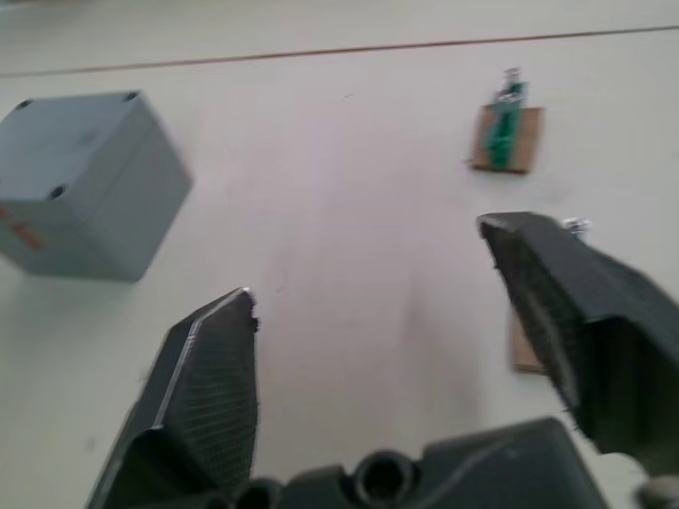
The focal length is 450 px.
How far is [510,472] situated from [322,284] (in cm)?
10.4

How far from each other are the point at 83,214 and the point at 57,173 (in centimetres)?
1.9

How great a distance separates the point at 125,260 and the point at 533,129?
18.0cm

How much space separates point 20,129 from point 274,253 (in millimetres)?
126

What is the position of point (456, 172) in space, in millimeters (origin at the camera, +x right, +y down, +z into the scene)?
(47, -33, 183)

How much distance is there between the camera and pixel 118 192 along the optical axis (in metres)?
0.175

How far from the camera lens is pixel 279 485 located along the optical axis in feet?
0.209

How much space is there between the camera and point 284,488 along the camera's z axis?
0.207ft

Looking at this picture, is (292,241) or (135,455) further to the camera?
(292,241)

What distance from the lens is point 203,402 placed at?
7.4cm

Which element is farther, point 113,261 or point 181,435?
point 113,261

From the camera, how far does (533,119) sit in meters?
0.199

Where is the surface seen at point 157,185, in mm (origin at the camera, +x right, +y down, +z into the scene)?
(-79, -30, 195)

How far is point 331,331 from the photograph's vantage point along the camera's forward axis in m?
0.140

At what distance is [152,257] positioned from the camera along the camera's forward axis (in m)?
0.193

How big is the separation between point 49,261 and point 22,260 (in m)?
0.018

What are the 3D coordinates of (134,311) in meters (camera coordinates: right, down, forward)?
(-0.081, 0.023, 0.177)

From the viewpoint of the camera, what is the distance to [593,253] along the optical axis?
0.071 meters

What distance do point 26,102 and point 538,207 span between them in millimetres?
229

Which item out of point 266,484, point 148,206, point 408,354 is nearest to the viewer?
point 266,484

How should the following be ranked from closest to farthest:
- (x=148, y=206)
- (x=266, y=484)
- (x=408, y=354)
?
(x=266, y=484) < (x=408, y=354) < (x=148, y=206)

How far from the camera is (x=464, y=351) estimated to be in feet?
0.452

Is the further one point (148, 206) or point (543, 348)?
point (148, 206)
